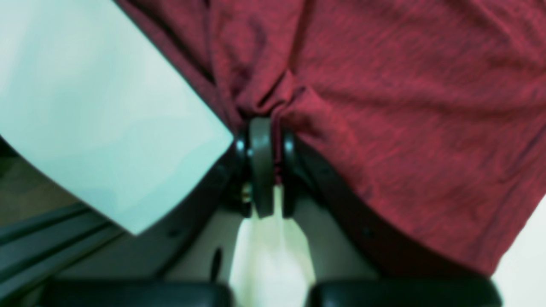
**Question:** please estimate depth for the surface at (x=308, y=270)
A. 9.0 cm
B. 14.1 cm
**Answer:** B

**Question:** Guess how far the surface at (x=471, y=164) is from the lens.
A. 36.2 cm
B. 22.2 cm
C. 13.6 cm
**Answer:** C

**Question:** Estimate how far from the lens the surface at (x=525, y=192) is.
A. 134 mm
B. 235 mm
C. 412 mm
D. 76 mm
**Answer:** A

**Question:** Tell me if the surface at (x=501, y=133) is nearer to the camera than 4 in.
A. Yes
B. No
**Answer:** B

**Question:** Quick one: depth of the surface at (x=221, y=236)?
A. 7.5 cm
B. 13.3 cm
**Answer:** A

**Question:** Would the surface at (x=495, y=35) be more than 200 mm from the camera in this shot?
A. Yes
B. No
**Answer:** B

